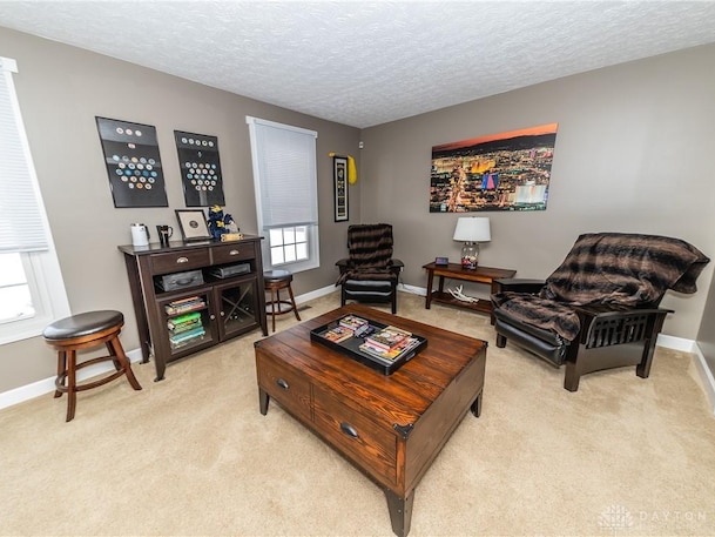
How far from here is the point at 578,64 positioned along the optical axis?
2325mm

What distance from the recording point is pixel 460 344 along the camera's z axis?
161 centimetres

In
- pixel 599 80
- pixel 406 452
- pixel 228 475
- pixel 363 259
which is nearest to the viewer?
pixel 406 452

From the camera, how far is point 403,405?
3.74 feet

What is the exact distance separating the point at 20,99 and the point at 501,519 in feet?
11.4

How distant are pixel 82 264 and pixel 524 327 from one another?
3342 mm

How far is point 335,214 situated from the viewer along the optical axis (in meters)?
3.97

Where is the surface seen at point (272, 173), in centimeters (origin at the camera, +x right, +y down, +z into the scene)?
(-95, -107, 312)

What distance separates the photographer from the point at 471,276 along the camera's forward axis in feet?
9.82

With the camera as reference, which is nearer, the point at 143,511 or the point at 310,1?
the point at 143,511

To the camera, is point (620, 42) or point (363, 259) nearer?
point (620, 42)

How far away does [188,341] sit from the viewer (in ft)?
7.62

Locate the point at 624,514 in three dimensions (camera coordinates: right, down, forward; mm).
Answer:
(1112, 1025, 1162)

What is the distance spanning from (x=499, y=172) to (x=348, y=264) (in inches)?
79.1

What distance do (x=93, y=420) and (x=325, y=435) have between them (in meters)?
1.52

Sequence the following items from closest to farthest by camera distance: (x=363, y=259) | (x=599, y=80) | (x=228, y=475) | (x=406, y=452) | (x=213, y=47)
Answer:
(x=406, y=452) → (x=228, y=475) → (x=213, y=47) → (x=599, y=80) → (x=363, y=259)

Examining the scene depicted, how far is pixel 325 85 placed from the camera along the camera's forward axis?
259 centimetres

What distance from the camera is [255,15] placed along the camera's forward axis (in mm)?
1647

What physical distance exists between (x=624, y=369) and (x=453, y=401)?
178cm

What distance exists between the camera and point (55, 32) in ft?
5.72

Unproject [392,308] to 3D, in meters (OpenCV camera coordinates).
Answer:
(0.41, 0.47, 3.28)

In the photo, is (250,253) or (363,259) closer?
(250,253)

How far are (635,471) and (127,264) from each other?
345 centimetres
